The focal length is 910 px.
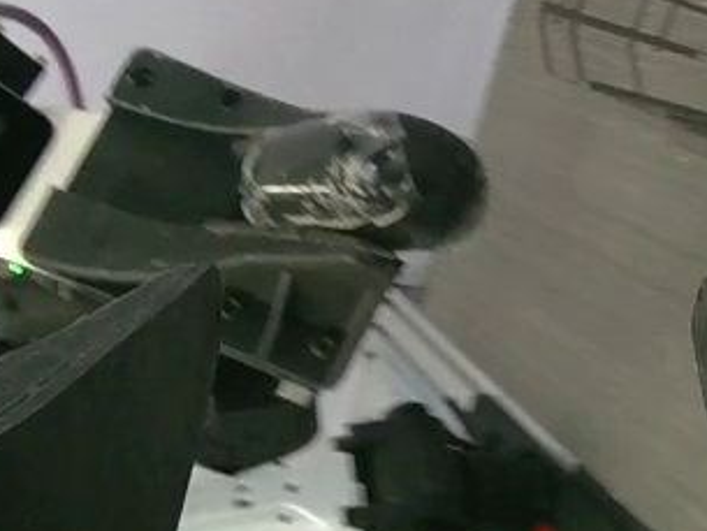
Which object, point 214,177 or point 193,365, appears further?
point 214,177

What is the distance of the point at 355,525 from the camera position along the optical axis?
55.0cm

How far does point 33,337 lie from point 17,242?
0.06 m

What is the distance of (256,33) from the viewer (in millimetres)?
769

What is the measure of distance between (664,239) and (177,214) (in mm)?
370

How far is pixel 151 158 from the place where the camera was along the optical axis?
286 millimetres

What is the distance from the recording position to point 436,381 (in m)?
0.79

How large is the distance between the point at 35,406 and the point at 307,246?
0.12 meters

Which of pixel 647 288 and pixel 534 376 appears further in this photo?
pixel 534 376

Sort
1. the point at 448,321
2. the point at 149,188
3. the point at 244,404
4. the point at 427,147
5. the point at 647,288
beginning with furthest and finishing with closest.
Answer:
1. the point at 448,321
2. the point at 647,288
3. the point at 244,404
4. the point at 149,188
5. the point at 427,147

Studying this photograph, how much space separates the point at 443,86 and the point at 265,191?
2.153 feet

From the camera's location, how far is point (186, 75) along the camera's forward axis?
277 millimetres

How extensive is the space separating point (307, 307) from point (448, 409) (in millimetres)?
517

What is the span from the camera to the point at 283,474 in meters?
0.56

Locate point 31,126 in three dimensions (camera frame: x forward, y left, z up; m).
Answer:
(0.297, 0.100, 0.044)

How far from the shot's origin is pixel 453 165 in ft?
0.61

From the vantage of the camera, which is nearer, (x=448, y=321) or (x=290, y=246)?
(x=290, y=246)

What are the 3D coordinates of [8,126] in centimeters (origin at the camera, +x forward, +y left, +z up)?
(29.2, 10.6, 4.4)

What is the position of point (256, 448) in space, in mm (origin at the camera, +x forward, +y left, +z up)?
(413, 41, -79)

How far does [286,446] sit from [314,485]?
6.12 inches

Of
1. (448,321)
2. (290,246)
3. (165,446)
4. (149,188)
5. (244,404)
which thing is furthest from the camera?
(448,321)

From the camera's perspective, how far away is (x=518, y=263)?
0.70 metres

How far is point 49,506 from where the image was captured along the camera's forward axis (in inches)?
3.86
